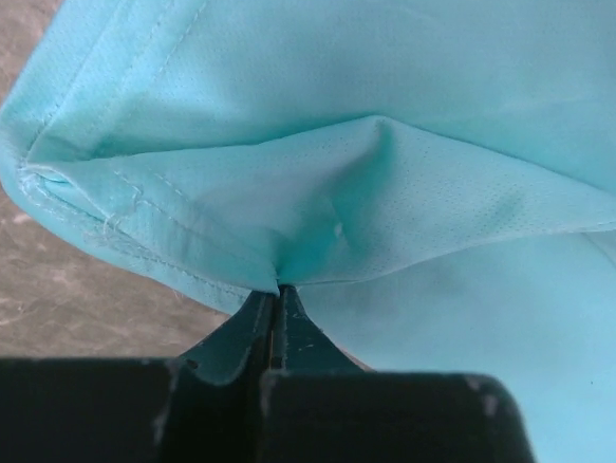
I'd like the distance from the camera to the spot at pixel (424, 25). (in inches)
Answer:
4.3 inches
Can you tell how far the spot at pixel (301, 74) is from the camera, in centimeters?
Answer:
11.3 centimeters
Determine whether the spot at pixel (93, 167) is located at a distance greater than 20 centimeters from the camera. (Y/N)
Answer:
N
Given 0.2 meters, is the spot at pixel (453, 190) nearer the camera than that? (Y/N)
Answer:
Y
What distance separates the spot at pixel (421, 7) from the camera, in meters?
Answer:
0.105 meters
